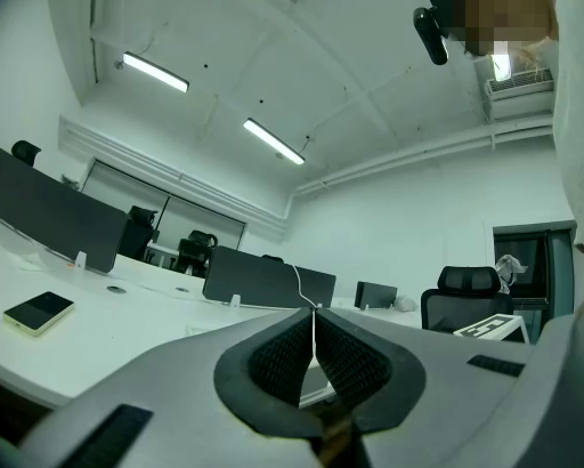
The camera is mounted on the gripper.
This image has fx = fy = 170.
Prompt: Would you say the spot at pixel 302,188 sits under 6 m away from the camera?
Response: Yes.

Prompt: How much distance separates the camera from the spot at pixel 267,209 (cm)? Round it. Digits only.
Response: 391

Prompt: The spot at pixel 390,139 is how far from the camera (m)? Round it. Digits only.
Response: 2.29

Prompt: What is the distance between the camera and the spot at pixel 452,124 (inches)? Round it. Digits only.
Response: 65

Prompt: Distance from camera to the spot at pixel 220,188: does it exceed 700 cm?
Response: No.

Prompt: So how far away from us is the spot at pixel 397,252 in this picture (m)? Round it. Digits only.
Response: 2.11

